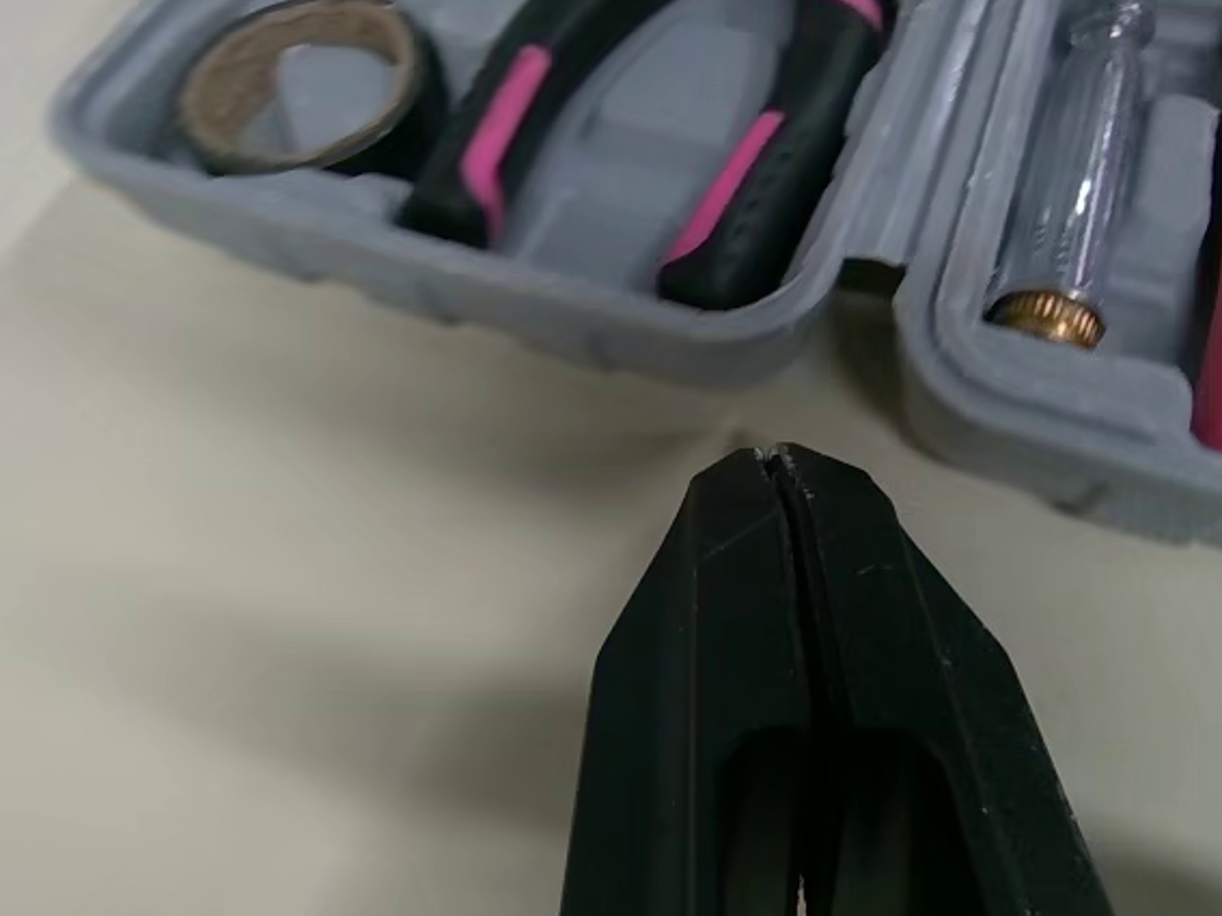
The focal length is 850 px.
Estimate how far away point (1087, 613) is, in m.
0.10
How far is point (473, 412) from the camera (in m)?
0.12
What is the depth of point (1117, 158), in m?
0.12
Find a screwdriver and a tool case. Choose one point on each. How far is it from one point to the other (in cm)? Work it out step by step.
Screwdriver: pixel (1070, 197), depth ~ 11.3 cm
Tool case: pixel (1089, 432), depth ~ 9.2 cm
Gap across the image ~ 3.2 cm
Depth gap = 11.3 - 9.2 = 2.1 cm
Total distance = sqrt(gap across the image**2 + depth gap**2) = sqrt(3.2**2 + 2.1**2) = 3.8 cm
